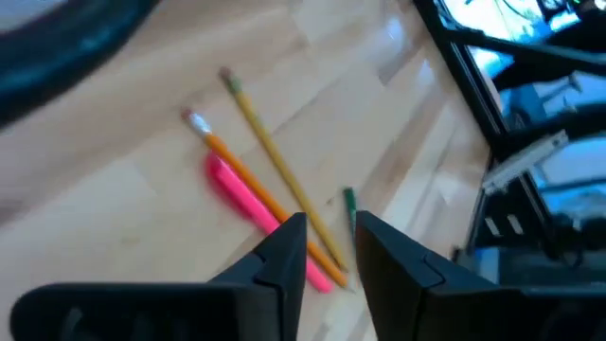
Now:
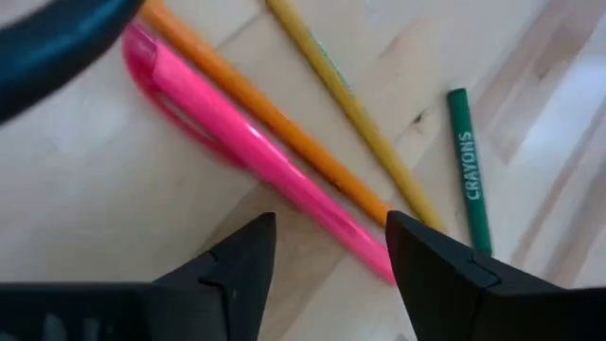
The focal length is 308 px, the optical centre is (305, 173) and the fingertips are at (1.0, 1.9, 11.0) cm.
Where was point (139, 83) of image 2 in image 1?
[208, 179]
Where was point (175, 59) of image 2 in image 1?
[227, 168]
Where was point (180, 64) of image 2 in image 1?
[228, 168]
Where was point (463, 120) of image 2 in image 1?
[351, 203]
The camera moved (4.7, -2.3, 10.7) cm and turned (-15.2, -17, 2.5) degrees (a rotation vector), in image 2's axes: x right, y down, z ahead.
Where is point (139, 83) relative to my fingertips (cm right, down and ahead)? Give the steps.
Match in image 1: (208, 179)
Lens distortion: small
Without the rotation = (208, 179) rotated by (15.2, 17, -2.5) degrees = (300, 99)
Disparity in x = 300 − 139 = 161 px
Pixels from centre = 300 − 305 = -5 px
Depth = (focal length × move right − pixels from centre × move ahead) / disparity = (308 × 4.7 − (-5) × 10.7) / 161 = (1447.6 − (-53.5)) / 161 = 1501.1 / 161 = 9.3 cm
Right of the camera = (x − centre x) × depth / focal length = (139 − 305) × 9.3 / 308 = -5.0 cm
Down from the camera = (y − centre y) × depth / focal length = (83 − 173) × 9.3 / 308 = -2.7 cm
From the fingertips = (right, down, depth) − fingertips = (-5.0, -2.7, 9.3) − (1.0, 1.9, 11.0) = (-6.0, -4.6, -1.7) cm
Would the fingertips close on that exact spot? no
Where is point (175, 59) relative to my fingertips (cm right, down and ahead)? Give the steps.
Match in image 1: (227, 168)
Lens distortion: small
Without the rotation = (227, 168) rotated by (15.2, 17, -2.5) degrees = (317, 86)
Disparity in x = 317 − 175 = 142 px
Pixels from centre = 317 − 305 = 12 px
Depth = (focal length × move right − pixels from centre × move ahead) / disparity = (308 × 4.7 − 12 × 10.7) / 142 = (1447.6 − 128.4) / 142 = 1319.2 / 142 = 9.3 cm
Right of the camera = (x − centre x) × depth / focal length = (175 − 305) × 9.3 / 308 = -3.9 cm
Down from the camera = (y − centre y) × depth / focal length = (59 − 173) × 9.3 / 308 = -3.4 cm
From the fingertips = (right, down, depth) − fingertips = (-3.9, -3.4, 9.3) − (1.0, 1.9, 11.0) = (-4.9, -5.3, -1.7) cm
Would the fingertips close on that exact spot? no
